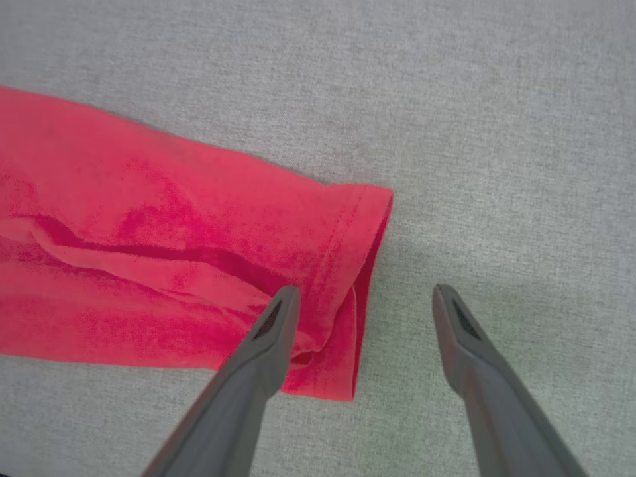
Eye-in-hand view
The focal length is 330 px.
Which one is deeper in the image, the garment near (133, 225) or point (447, 333)? Return JSON.
Answer:
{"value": "garment near (133, 225)"}
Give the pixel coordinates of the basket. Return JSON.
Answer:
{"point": null}
